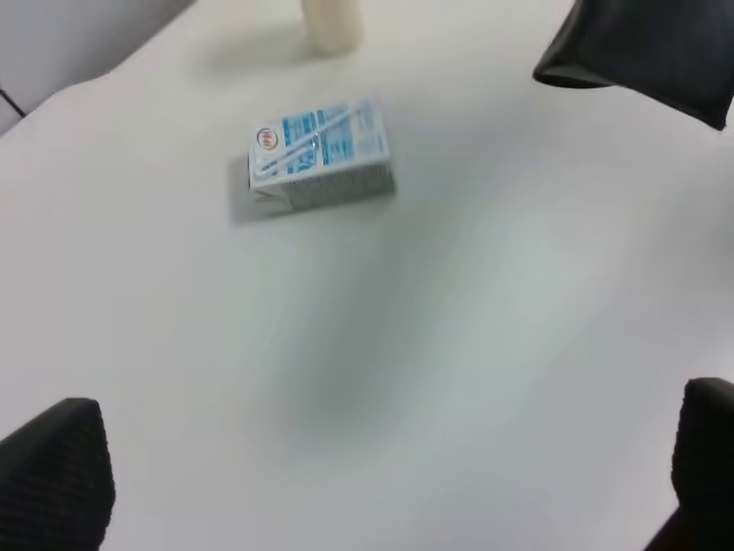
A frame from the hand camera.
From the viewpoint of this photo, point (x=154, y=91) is 62 cm away.
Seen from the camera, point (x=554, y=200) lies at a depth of 51 cm.
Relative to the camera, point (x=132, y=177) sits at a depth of 58 cm.
